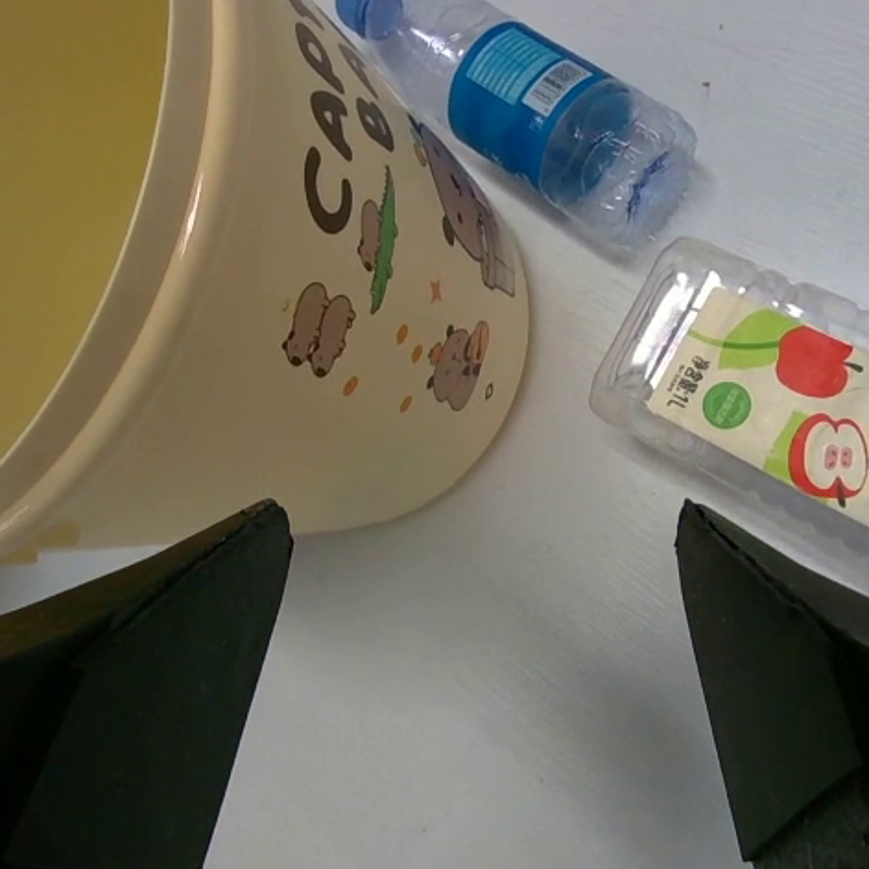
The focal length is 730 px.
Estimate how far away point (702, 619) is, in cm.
13.2
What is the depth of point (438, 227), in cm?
25.8
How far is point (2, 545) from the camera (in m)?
0.17
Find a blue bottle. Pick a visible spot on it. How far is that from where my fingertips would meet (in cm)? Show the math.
Where the fingertips would meet: pixel (482, 517), depth ≈ 14.9 cm
Blue bottle: pixel (535, 107), depth ≈ 32.0 cm
Forward = object depth - fingertip depth = 32.0 - 14.9 = 17.1 cm
Right of the fingertips ≈ 1.6 cm
Down from the fingertips ≈ -16.3 cm
Total distance = sqrt(forward^2 + right^2 + down^2) = sqrt(17.1^2 + 1.6^2 + (-16.3)^2) = 23.7 cm
